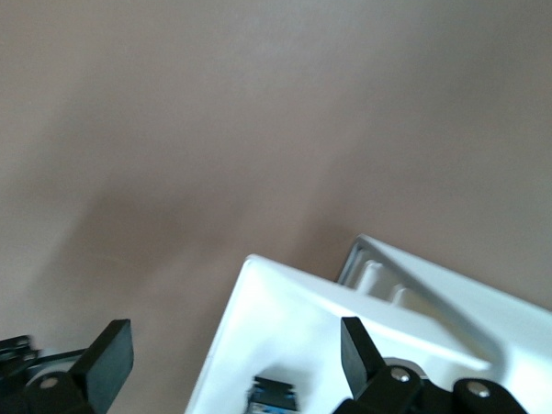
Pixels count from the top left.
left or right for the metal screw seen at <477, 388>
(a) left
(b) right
b
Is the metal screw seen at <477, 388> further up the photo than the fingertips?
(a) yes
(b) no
b
